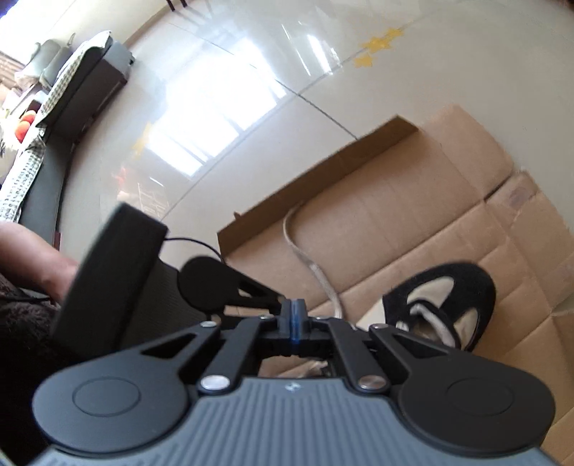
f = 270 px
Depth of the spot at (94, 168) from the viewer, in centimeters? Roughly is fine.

The depth is 82 cm.

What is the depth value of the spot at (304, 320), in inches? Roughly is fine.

The depth is 4 in.

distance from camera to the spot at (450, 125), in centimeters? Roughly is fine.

It's about 27 cm away.

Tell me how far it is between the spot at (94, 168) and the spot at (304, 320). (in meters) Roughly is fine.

approx 1.12 m

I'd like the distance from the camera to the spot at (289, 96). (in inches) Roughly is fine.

Maybe 17 in.

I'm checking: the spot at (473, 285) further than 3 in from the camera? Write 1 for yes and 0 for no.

1

